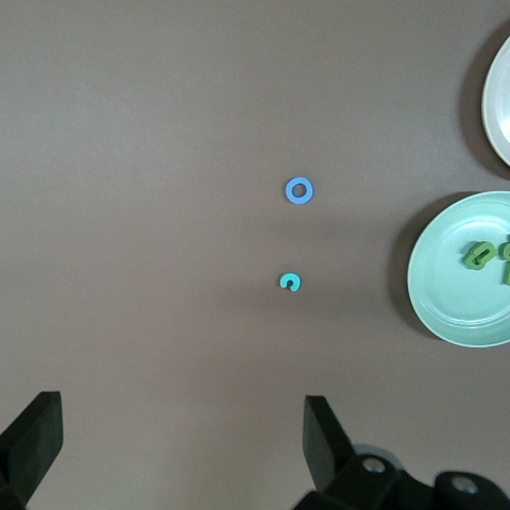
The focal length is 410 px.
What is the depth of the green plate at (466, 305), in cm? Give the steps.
Physical size ≈ 19.5 cm
Opposite edges: (477, 194), (477, 346)
Size in the image = 346 - 194 = 152 px
Depth = focal length × physical size / size in the image = 410 × 19.5 / 152 = 52.6 cm
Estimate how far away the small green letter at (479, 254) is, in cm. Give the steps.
Physical size ≈ 3.8 cm
Opposite edges: (468, 267), (490, 243)
Size in the image = √((490 - 468)² + (267 - 243)²) = 33 px
Depth = focal length × physical size / size in the image = 410 × 3.8 / 33 = 47.2 cm
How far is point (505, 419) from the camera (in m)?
0.569
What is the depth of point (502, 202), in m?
0.494
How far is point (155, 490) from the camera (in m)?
0.602
